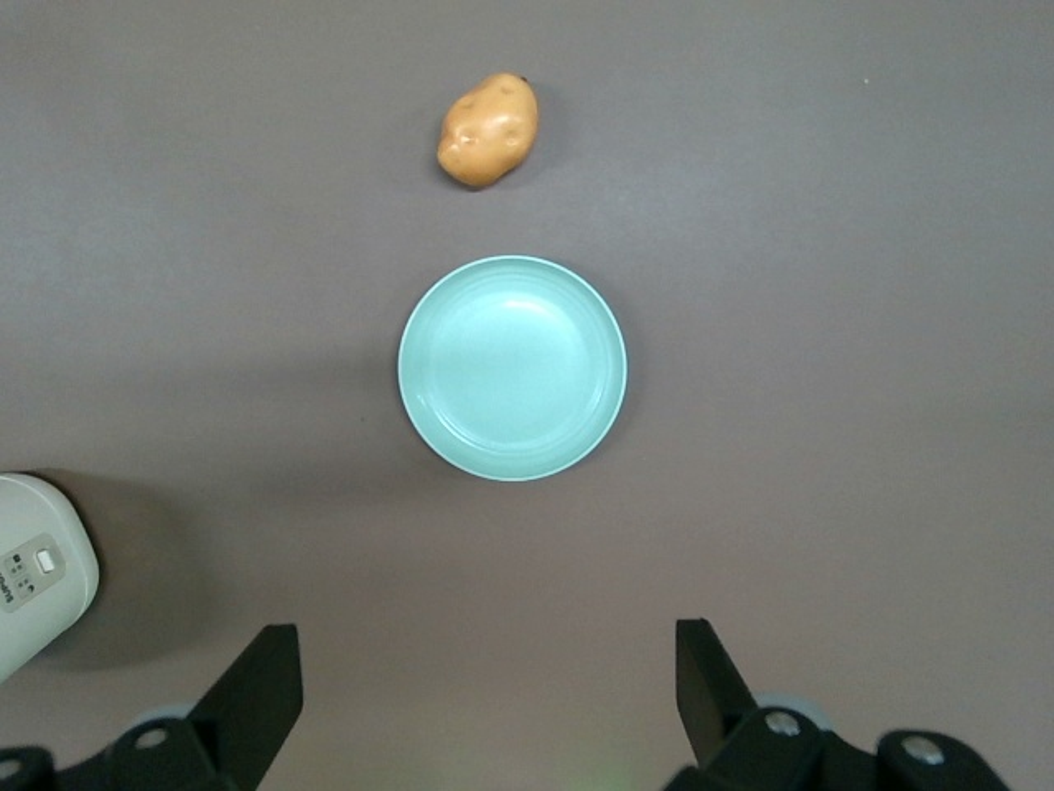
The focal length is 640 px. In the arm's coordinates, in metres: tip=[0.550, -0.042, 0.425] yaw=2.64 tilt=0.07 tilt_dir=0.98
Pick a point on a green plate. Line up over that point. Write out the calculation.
Green plate: at (513, 368)
Where the gripper would land: (528, 362)
Offset right in the image ≈ -0.014 m
Offset up in the image ≈ -0.004 m
Image right, in the arm's axes = (cos(yaw), sin(yaw)) = (cos(2.64), sin(2.64)) = (-0.877, 0.481)
Image up, in the arm's axes = (-sin(yaw), cos(yaw)) = (-0.481, -0.877)
Move = offset right × image right + offset up × image up = -0.014 × (-0.877, 0.481) + (-0.004) × (-0.481, -0.877) = (0.014, -0.003) m
Goal = tip + move = (0.550, -0.042) + (0.014, -0.003) = (0.564, -0.045) m
Length of the move = √(0.014² + (-0.003)²) = 0.014 m
Lined up already (within 0.02 m)? 0.014 < 0.02, so yes
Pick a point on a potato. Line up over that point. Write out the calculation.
Potato: at (489, 131)
Where the gripper would land: (528, 362)
Offset right in the image ≈ -0.025 m
Offset up in the image ≈ 0.188 m
Image right, in the arm's axes = (cos(yaw), sin(yaw)) = (cos(2.64), sin(2.64)) = (-0.877, 0.481)
Image up, in the arm's axes = (-sin(yaw), cos(yaw)) = (-0.481, -0.877)
Move = offset right × image right + offset up × image up = -0.025 × (-0.877, 0.481) + 0.188 × (-0.481, -0.877) = (-0.069, -0.177) m
Goal = tip + move = (0.550, -0.042) + (-0.069, -0.177) = (0.481, -0.219) m
Length of the move = √((-0.069)² + (-0.177)²) = 0.190 m
Lined up already (within 0.02 m)? 0.190 ≥ 0.02, so no
